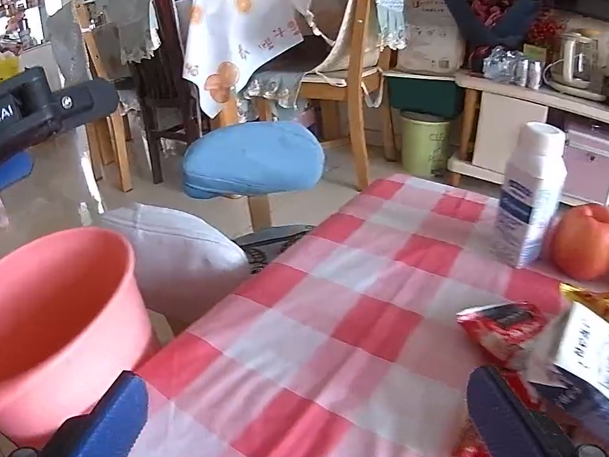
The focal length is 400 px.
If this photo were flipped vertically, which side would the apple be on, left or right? Right.
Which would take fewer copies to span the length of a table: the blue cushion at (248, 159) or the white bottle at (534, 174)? The blue cushion.
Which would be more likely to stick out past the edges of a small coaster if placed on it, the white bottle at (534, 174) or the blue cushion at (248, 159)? The blue cushion.
